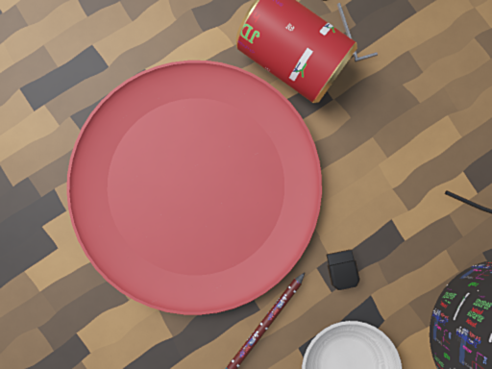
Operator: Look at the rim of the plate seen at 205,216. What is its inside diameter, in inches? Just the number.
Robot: 10.7
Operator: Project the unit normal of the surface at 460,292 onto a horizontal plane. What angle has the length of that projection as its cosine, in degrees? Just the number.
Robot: 5
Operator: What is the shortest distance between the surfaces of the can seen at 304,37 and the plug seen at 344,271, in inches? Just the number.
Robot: 6.5
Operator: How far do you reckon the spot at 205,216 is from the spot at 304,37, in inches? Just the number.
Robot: 8.4
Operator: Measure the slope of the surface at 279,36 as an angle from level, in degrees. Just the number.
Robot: 24
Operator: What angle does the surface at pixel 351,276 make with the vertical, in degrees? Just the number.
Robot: 89
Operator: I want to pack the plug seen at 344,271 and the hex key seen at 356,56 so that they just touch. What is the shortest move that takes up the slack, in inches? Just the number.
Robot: 8.5
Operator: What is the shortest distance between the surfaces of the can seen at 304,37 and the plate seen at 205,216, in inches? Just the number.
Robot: 0.4
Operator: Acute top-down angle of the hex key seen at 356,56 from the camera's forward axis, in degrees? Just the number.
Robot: 18
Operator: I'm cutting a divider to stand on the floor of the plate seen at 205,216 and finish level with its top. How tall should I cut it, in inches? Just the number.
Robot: 0.6
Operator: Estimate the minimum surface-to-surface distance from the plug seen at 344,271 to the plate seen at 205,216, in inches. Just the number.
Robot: 1.1
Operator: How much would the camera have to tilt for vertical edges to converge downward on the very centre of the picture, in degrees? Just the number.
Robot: 4
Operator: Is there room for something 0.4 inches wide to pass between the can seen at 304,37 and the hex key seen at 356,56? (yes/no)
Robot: yes
